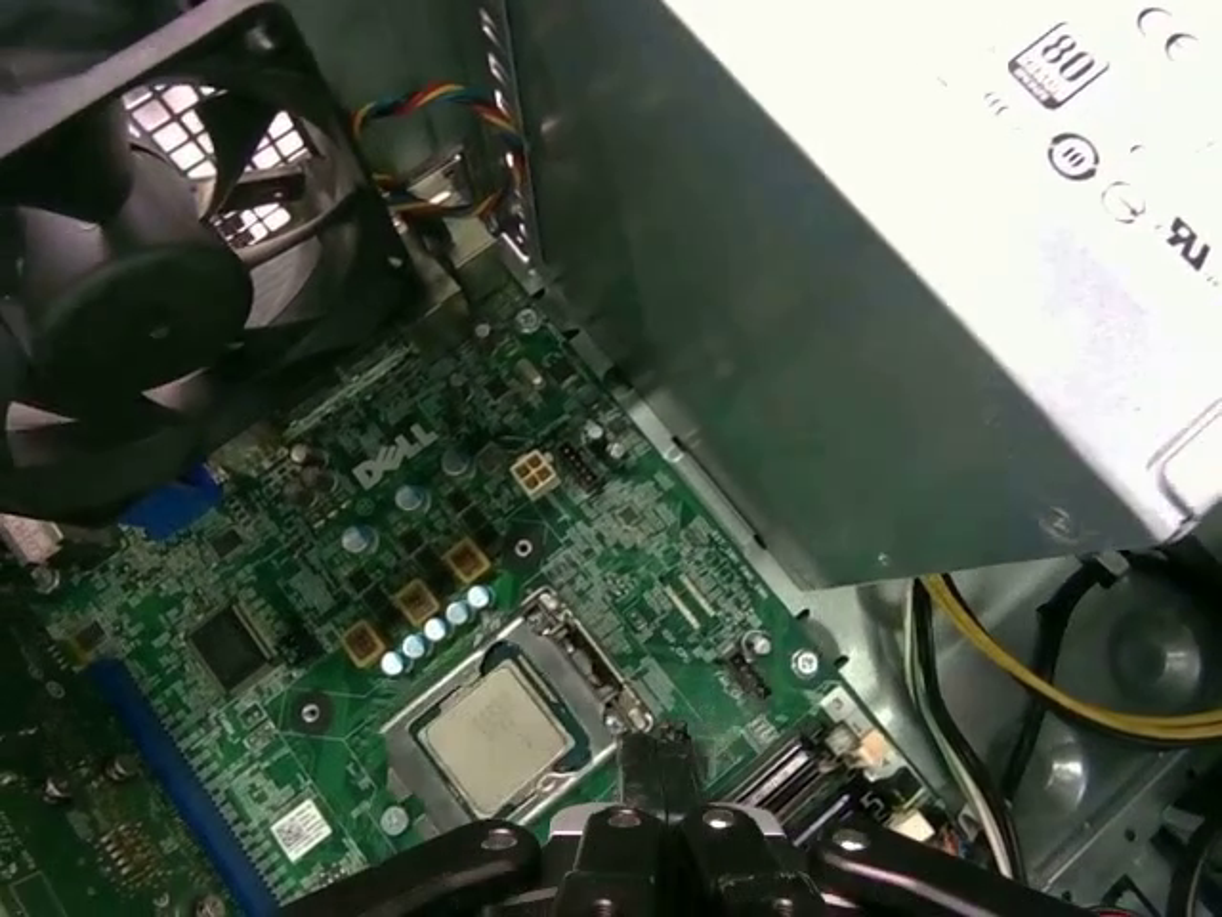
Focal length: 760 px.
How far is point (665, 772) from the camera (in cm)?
12.8
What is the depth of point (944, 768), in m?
0.21
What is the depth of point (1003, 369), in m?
0.09
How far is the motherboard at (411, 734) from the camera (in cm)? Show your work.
True span ≈ 16.2 cm
Opposite edges: (216, 870), (716, 523)
Span in pixels = sqrt((716 - 216)^2 + (870 - 523)^2) = 609 px
Distance from the camera = focal length * true span / span in pixels = 760 * 16.2 / 609 = 20.2 cm
